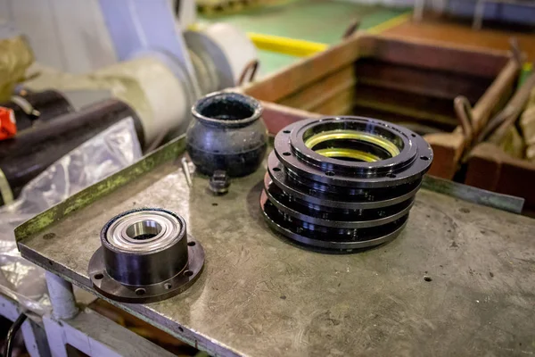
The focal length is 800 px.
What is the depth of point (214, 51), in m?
2.459
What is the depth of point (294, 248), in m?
1.284
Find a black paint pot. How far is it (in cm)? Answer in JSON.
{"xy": [227, 134], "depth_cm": 140.4}
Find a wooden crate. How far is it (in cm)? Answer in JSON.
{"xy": [399, 88], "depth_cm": 250.0}
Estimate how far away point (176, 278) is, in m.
1.190
